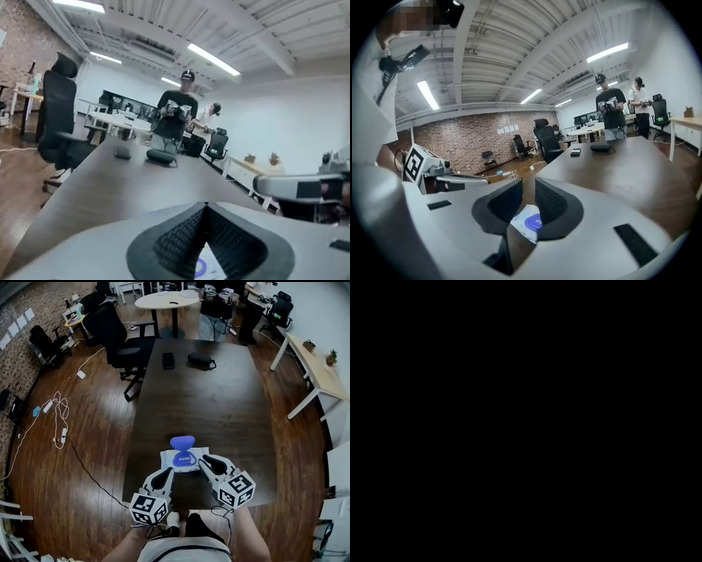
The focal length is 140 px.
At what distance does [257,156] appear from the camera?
2686 millimetres

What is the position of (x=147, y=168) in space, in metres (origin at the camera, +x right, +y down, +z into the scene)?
(-0.139, 0.142, 0.699)

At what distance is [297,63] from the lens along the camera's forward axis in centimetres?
190.7

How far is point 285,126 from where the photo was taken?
2.140 m

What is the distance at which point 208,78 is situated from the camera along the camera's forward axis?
4.817m

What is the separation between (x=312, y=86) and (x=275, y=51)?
3.124ft

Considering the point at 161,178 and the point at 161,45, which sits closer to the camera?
the point at 161,178

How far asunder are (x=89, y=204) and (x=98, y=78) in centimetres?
610.0

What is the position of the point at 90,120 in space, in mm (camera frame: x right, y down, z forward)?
(-3291, -741, 5144)

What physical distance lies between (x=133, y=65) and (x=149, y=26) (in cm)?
251.3

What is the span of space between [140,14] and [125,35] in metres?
1.290

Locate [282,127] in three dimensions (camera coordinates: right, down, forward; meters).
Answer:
(2.082, -0.221, 2.197)

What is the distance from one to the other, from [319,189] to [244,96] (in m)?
3.854

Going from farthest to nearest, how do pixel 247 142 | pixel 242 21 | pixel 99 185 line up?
pixel 247 142 > pixel 242 21 > pixel 99 185

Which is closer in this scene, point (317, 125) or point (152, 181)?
point (152, 181)

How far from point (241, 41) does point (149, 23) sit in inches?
85.14

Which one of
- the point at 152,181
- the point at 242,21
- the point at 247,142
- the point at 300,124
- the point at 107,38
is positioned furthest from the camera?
the point at 107,38

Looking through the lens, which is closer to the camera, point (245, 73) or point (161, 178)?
point (161, 178)

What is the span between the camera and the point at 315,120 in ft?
5.182

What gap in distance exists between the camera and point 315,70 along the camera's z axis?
61.01 inches

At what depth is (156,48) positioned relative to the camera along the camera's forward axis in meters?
3.768

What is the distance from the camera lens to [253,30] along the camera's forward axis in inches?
60.82

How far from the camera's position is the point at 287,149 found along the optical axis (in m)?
2.050
